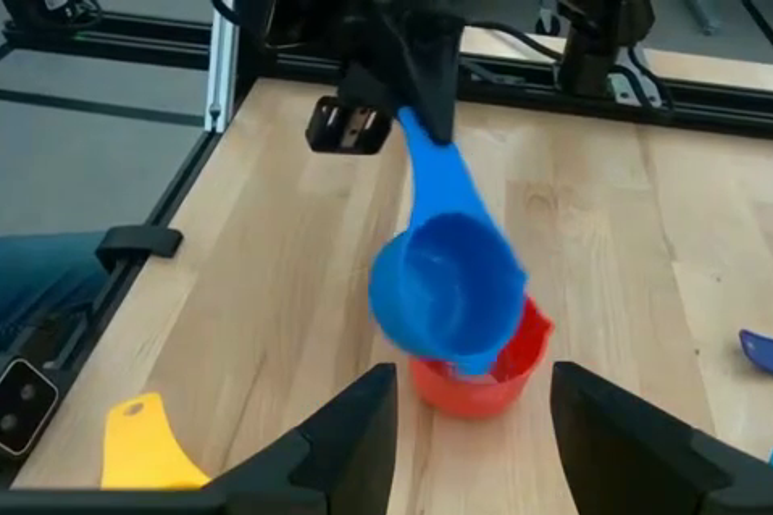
- closer to TCP (the red cup seen at column 472, row 397/the blue cup seen at column 446, row 275): blue cup
